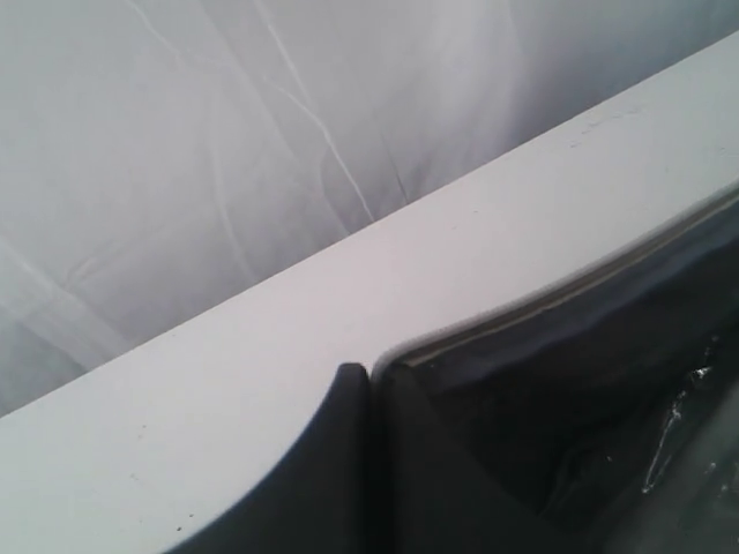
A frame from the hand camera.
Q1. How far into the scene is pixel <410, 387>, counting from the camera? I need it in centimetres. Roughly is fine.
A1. 10 centimetres or so.

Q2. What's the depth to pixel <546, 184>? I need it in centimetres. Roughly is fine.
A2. The depth is 58 centimetres.

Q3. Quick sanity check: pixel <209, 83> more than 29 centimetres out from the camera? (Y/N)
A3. Y.

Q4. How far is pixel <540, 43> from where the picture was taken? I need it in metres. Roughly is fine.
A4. 0.64 metres or so.

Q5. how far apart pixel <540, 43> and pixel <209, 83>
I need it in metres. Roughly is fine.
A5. It's about 0.37 metres.

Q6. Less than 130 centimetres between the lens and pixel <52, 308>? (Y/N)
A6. Y.

